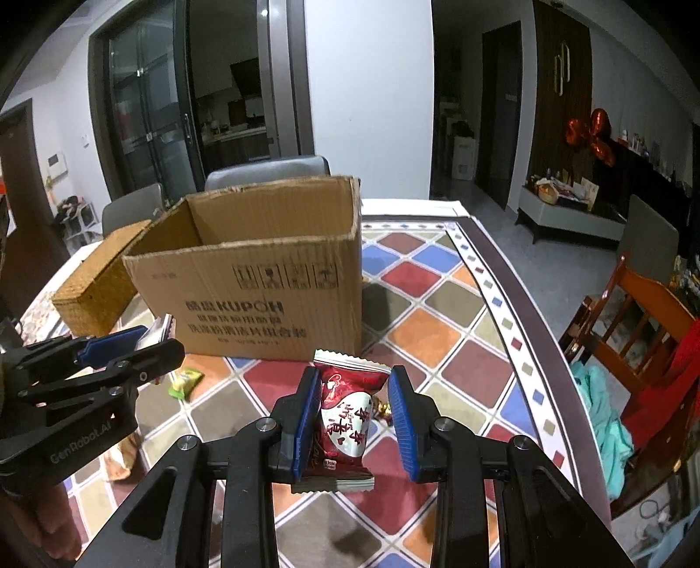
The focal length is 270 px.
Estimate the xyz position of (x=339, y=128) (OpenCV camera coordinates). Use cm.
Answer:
(-7.0, -82.9, 110.6)

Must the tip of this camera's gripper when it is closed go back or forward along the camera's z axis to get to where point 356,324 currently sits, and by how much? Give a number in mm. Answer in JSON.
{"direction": "forward", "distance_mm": 105}

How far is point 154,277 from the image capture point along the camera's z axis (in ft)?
0.65

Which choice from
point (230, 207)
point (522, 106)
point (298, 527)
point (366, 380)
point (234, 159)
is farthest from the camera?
point (234, 159)

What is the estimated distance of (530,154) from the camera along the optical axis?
169.1 centimetres

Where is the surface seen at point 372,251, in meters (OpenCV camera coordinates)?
(0.030, -0.083, 0.443)

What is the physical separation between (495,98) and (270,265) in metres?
3.33

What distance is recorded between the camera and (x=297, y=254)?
0.18 m

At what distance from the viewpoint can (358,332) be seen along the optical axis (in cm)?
24.5

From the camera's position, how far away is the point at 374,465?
0.20 meters

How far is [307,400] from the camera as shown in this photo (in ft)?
0.28

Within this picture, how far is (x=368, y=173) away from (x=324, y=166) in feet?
2.40

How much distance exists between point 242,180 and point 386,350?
0.61 m

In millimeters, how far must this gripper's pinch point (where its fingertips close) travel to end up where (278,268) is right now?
103

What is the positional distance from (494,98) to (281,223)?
327.1 cm

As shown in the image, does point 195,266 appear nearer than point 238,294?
Yes

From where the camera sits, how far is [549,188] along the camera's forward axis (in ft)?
5.08

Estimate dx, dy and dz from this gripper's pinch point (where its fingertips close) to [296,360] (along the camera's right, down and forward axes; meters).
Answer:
(-0.062, 0.027, 0.149)

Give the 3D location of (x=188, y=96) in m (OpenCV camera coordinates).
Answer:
(-0.936, -1.154, 0.969)

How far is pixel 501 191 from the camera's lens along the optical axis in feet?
7.80

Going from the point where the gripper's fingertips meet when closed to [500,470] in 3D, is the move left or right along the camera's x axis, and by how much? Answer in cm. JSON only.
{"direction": "right", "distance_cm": 4.1}

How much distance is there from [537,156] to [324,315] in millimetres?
2472

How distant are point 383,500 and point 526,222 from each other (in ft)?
8.41

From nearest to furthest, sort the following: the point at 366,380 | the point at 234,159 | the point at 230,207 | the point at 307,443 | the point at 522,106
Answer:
the point at 307,443 < the point at 366,380 < the point at 230,207 < the point at 522,106 < the point at 234,159

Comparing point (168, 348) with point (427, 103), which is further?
point (427, 103)

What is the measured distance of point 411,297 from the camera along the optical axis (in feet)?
1.15
